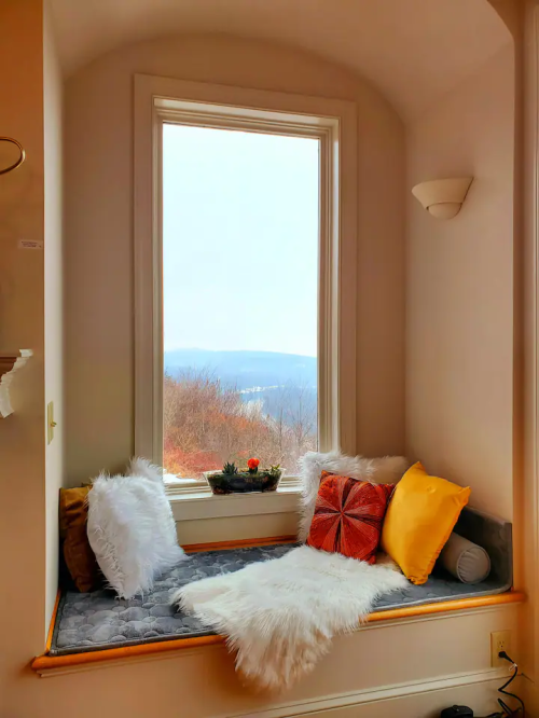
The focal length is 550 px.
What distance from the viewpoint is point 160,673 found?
64.1 inches

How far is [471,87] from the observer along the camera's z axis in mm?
2111

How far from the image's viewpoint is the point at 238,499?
2.31 metres

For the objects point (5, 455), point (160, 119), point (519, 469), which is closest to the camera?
point (5, 455)

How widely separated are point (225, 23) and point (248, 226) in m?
0.79

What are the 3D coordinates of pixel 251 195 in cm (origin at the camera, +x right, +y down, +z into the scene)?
(-8, -72, 245)

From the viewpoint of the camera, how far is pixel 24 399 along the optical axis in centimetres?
156

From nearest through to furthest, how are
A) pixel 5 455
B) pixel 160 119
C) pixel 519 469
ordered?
pixel 5 455, pixel 519 469, pixel 160 119

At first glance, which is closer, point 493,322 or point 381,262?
point 493,322

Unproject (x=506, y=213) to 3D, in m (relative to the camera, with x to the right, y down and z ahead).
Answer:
(0.83, -0.51, 1.94)

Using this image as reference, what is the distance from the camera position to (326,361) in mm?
2533

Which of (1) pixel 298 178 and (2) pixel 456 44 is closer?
(2) pixel 456 44

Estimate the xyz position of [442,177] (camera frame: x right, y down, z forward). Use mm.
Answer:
(711, -747, 2277)

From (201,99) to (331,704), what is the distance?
2.26m

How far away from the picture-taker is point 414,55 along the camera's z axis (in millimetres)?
2197

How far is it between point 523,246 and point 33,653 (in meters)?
1.99

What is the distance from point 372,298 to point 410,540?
3.55 feet

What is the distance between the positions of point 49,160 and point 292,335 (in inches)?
48.7

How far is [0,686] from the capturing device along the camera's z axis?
1530 millimetres

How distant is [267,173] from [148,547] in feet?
5.35

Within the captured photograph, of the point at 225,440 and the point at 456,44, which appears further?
the point at 225,440

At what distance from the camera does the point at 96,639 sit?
62.8 inches

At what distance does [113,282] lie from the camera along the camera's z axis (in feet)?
7.23
